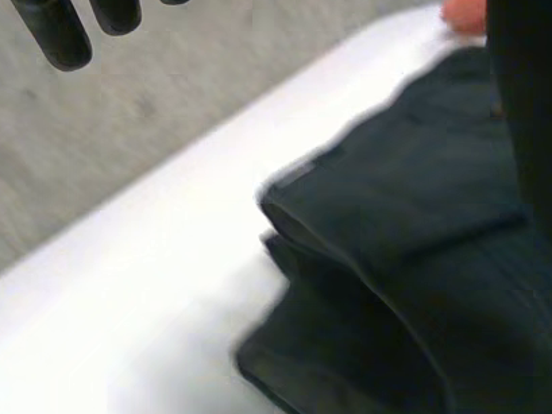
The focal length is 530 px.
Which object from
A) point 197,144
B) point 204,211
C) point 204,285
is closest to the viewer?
point 204,285

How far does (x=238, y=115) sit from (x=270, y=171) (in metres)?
0.267

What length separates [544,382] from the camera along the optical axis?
0.155 metres

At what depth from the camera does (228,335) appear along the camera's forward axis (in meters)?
0.292

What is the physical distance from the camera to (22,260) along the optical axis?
0.587 m

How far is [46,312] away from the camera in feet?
1.405

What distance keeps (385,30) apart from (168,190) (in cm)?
42.6

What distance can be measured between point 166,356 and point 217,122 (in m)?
0.468

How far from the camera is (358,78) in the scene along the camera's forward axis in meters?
0.615

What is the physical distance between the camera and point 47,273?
51.3cm

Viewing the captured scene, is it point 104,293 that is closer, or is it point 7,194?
point 104,293

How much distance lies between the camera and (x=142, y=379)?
0.960ft

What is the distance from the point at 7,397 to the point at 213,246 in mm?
165

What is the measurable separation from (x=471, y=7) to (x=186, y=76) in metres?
0.356

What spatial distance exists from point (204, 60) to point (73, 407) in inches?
20.00

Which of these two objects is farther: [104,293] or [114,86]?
[114,86]

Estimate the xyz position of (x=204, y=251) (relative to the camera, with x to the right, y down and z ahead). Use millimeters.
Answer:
(-53, 33, 395)

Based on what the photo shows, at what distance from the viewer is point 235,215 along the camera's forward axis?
427mm

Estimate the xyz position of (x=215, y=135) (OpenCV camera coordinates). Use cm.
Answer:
(-7.9, -9.3, 68.4)

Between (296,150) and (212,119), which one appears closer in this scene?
(296,150)

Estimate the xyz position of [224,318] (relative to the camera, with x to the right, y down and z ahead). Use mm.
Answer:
(-29, 64, 307)

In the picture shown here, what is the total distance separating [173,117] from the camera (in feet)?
2.244

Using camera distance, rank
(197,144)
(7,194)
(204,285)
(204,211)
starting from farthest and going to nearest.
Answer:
(197,144)
(7,194)
(204,211)
(204,285)
